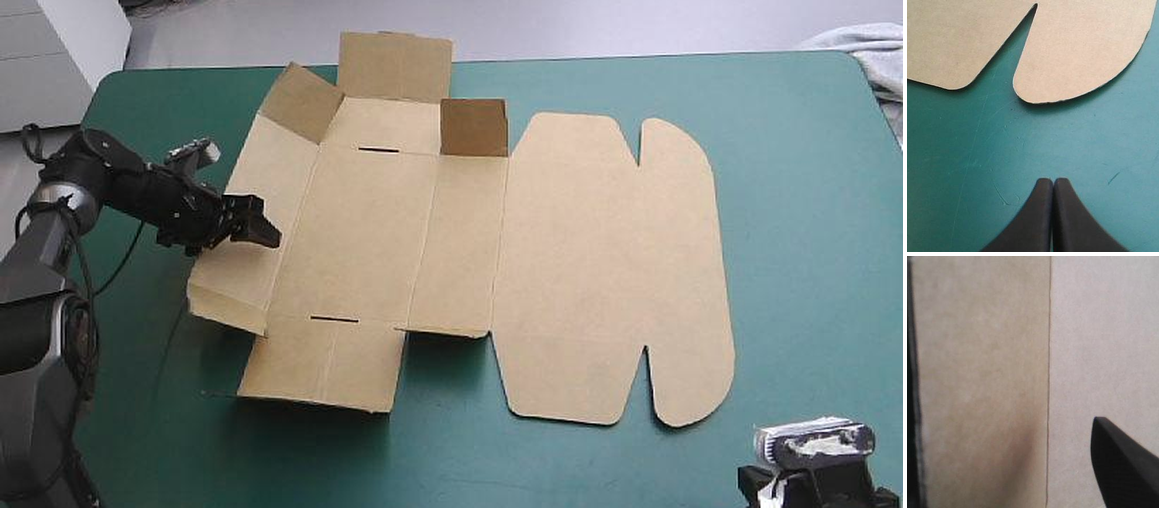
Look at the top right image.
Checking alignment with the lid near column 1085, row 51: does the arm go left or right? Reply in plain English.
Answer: Relative to my fingers, the lid near column 1085, row 51 is on my right.
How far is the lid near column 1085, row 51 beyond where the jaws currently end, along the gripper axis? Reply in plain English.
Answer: Depth-wise, along the approach, the lid near column 1085, row 51 lies in front of the fingers by 0.137 meters.
